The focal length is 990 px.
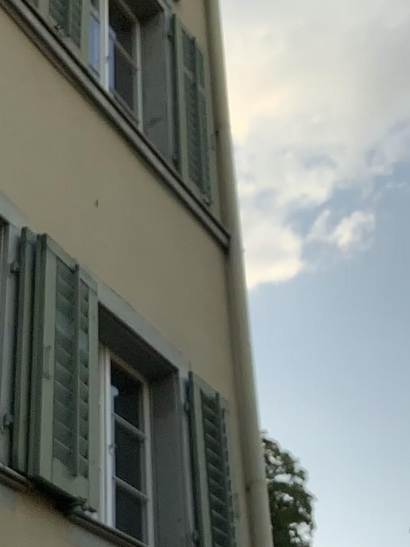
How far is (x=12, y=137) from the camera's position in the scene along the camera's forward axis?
4.75m

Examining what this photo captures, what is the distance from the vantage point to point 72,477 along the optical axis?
4151 mm

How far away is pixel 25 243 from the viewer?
443 centimetres

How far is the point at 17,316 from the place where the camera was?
13.9 ft

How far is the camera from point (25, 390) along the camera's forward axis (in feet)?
13.4

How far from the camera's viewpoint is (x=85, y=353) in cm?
455
